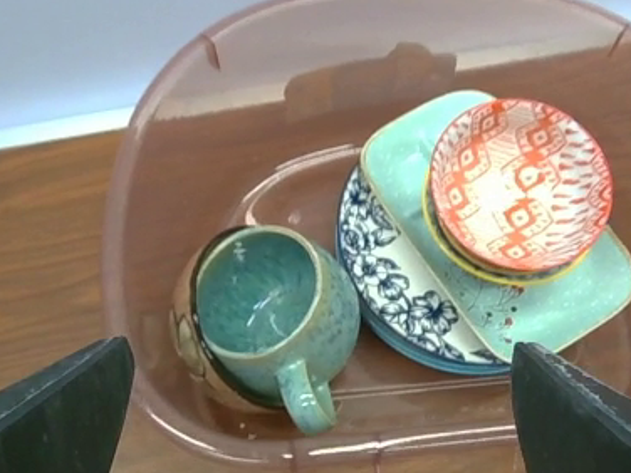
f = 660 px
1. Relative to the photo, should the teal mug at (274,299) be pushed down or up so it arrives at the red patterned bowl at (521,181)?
up
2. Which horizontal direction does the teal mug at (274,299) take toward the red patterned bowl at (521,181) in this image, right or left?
right
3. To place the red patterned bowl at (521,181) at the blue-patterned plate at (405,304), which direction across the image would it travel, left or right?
left
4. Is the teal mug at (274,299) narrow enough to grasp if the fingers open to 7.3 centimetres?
no
